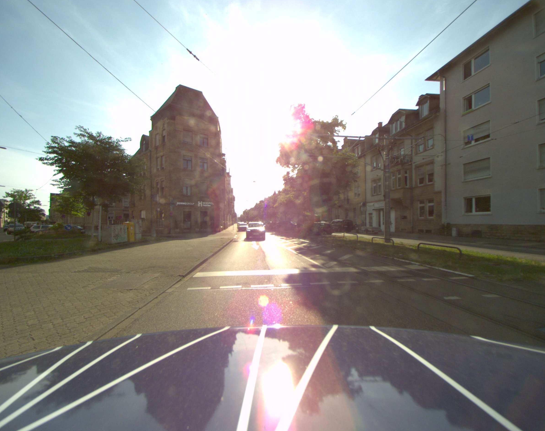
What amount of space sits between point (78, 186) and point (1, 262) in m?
7.43

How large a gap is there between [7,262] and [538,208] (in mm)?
27340

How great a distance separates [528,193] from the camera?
14.8 meters

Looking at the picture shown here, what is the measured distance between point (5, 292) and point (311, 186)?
18.4 m

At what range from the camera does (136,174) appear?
45.8ft

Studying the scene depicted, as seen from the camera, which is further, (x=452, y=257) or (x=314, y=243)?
(x=314, y=243)

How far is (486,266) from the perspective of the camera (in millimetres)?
7628

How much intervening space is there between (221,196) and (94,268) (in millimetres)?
25836

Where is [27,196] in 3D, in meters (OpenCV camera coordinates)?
(-59.52, -4.58, 48.60)

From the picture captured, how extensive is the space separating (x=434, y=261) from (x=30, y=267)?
1429 centimetres

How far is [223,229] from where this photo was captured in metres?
36.7

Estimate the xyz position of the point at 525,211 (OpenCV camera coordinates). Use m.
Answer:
(17.13, -0.26, 14.89)

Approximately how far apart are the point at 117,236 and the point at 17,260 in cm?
458

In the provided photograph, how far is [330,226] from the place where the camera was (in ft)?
71.0

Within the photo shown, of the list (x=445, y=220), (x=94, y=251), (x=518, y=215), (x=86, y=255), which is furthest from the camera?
(x=445, y=220)

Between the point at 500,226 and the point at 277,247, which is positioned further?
the point at 500,226

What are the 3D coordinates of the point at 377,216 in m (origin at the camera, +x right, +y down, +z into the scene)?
(14.72, 0.17, 30.11)

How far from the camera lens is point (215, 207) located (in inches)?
1193

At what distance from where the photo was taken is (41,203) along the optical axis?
172ft

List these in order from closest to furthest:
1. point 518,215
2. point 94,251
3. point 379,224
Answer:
point 94,251 < point 518,215 < point 379,224

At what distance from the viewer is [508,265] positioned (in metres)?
7.50

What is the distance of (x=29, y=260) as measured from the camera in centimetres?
696
